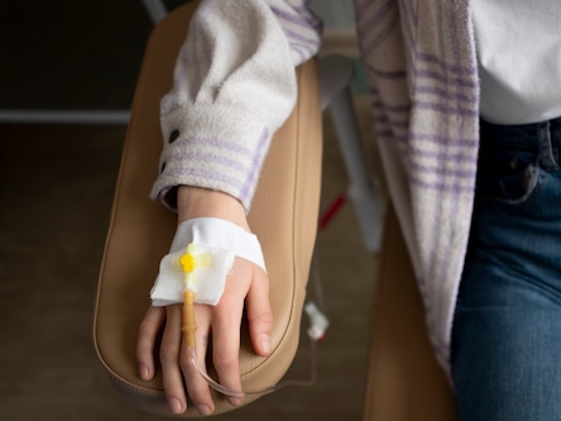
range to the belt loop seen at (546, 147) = 124 cm
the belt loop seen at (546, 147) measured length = 5 cm
